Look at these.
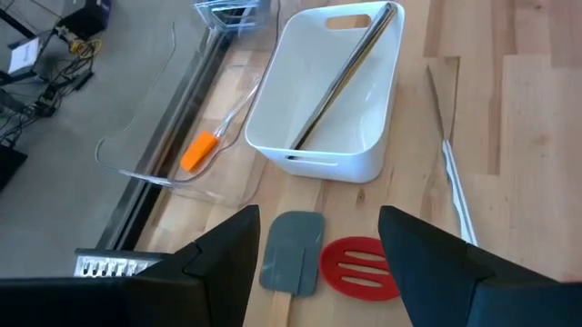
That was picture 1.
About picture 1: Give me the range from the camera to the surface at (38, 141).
2.203 metres.
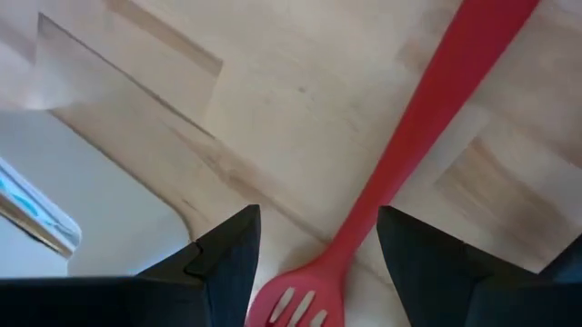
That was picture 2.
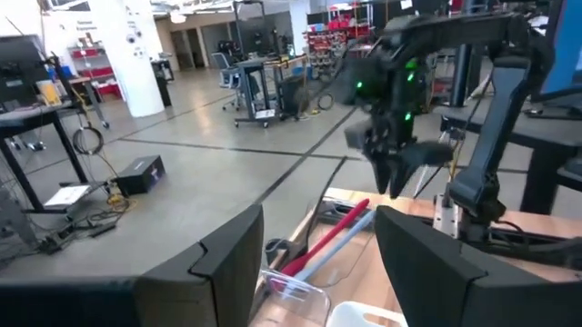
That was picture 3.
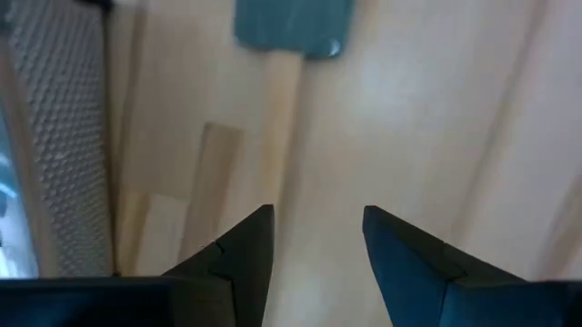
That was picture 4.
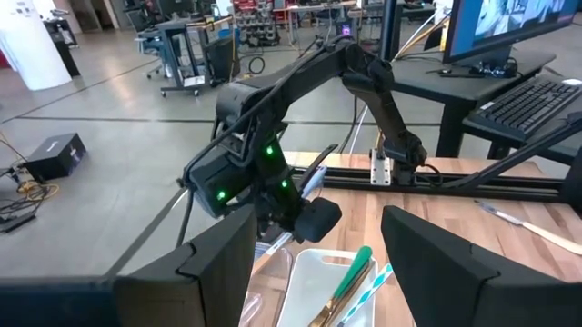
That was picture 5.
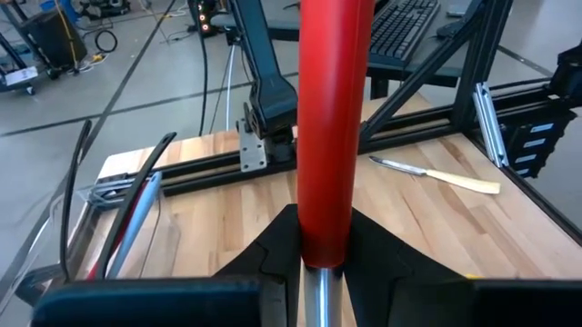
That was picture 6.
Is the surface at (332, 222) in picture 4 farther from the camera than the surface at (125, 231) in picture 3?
No.
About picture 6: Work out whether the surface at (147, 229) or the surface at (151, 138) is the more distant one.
The surface at (151, 138).
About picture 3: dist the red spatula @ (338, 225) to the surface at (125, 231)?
2.435 metres.
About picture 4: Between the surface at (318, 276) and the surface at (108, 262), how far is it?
0.137 metres.
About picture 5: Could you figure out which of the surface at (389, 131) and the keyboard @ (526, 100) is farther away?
The keyboard @ (526, 100).
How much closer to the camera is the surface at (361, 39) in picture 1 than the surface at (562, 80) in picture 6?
0.255 metres.
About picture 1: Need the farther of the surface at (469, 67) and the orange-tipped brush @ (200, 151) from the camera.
The orange-tipped brush @ (200, 151).
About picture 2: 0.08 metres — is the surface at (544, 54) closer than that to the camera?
No.
